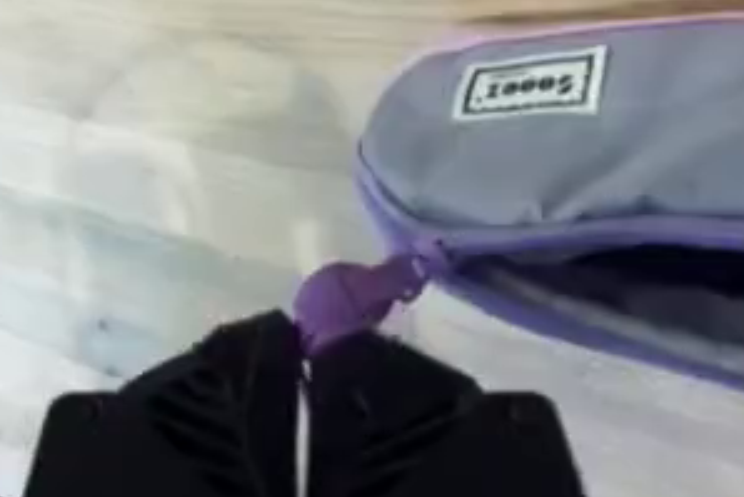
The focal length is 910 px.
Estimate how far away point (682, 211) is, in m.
0.20
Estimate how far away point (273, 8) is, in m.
0.35
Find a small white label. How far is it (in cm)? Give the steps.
Position in the image: (550, 83)
Edges: (461, 87), (603, 79)
Apparent size = √((603 − 461)² + (87 − 79)²) = 142 px
Actual size ≈ 3.8 cm
Depth = focal length × actual size ÷ apparent size = 910 × 3.8 ÷ 142 = 24.4 cm
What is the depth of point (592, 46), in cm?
23.8
